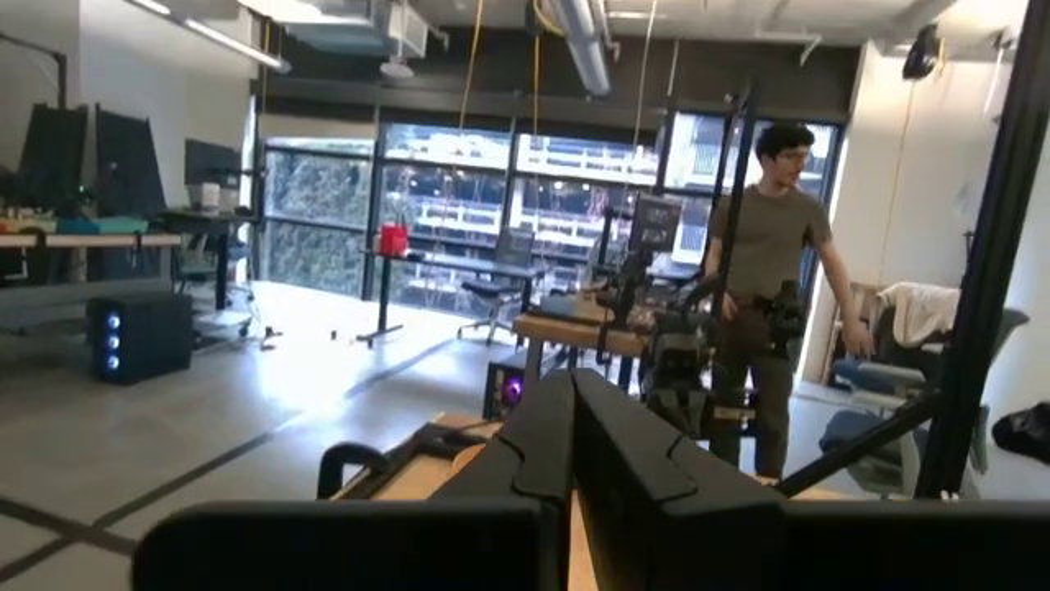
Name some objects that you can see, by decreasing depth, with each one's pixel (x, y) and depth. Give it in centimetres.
office chair: [514, 247]; 492.3 cm
standing desk: [529, 274]; 467.4 cm
office chair: [197, 261]; 465.8 cm
standing desk: [192, 222]; 381.6 cm
black monitor: [655, 222]; 329.3 cm
white cloth: [922, 311]; 324.5 cm
black computer tower: [138, 337]; 323.0 cm
standing desk: [59, 294]; 300.3 cm
black computer tower: [504, 380]; 285.3 cm
office chair: [894, 373]; 238.0 cm
standing desk: [538, 330]; 217.9 cm
wooden workbench: [420, 478]; 77.5 cm

